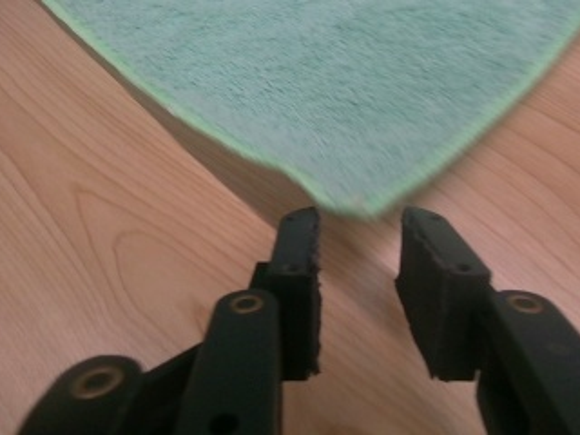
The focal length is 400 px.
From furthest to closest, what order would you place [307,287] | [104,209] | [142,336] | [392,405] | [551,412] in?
1. [104,209]
2. [142,336]
3. [392,405]
4. [307,287]
5. [551,412]

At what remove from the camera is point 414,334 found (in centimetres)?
8.8

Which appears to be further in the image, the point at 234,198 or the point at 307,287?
the point at 234,198

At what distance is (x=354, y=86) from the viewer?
0.511ft

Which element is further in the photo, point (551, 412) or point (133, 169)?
point (133, 169)

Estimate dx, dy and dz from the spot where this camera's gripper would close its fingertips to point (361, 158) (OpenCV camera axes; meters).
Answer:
(0.008, -0.028, 0.033)

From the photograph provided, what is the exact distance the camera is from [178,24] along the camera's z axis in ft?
0.60

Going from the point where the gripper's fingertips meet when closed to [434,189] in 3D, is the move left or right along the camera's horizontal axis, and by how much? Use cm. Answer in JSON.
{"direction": "right", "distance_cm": 3.2}

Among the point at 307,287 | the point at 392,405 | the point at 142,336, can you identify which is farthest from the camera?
the point at 142,336

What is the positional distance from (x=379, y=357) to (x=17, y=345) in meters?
0.12

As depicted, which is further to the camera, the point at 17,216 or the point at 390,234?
the point at 17,216

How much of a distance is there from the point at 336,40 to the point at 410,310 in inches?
4.84

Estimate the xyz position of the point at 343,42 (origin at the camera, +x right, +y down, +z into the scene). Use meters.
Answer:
(0.023, -0.074, 0.164)

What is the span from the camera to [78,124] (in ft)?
0.56

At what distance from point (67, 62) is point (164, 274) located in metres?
0.12

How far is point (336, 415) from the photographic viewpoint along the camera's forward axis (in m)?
0.12

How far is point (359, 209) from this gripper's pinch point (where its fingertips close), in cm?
2.8

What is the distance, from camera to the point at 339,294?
128 mm

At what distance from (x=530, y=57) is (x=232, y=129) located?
0.12 metres

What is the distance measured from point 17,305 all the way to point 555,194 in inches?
7.53

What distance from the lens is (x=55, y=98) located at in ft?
0.59

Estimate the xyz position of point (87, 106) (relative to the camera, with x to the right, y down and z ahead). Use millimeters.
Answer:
(-85, -47, 175)

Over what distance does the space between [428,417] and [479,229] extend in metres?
0.06

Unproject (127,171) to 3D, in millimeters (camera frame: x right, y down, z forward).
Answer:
(-63, -18, 159)

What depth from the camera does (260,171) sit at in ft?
0.49

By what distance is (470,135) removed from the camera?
0.14m

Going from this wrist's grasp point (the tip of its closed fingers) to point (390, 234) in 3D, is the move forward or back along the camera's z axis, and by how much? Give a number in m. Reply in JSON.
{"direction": "forward", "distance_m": 0.021}
